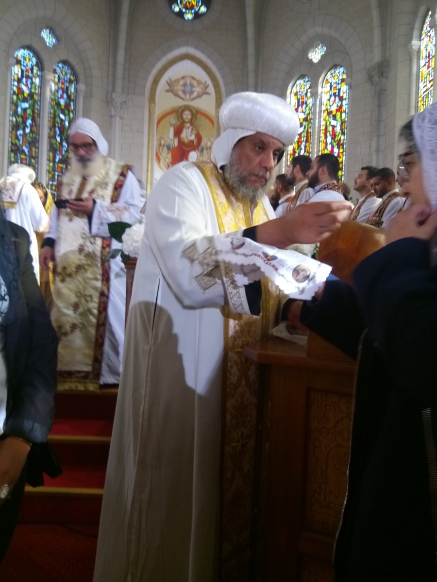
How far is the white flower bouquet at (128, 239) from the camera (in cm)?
379.3
